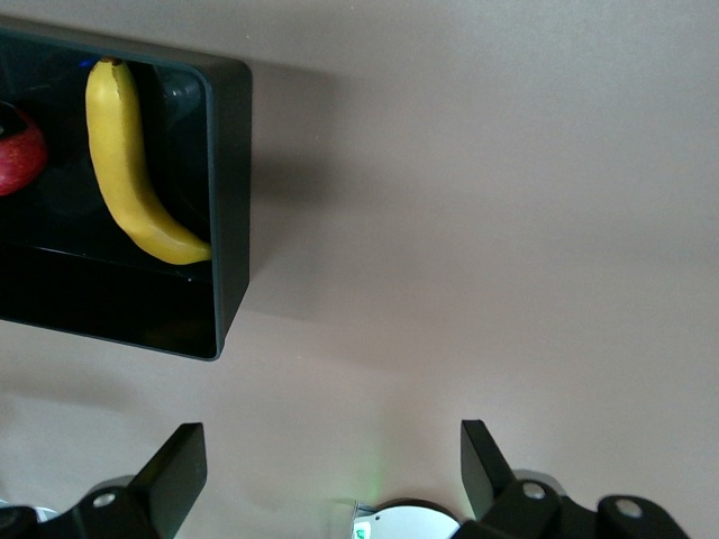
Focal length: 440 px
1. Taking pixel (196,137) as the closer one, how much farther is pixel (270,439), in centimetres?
20.8 cm
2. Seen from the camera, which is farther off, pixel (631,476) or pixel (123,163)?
pixel (631,476)
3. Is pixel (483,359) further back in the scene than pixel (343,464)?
no
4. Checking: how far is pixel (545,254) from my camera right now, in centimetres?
39.4 cm
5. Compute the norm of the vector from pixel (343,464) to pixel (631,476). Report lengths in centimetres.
36.7 cm
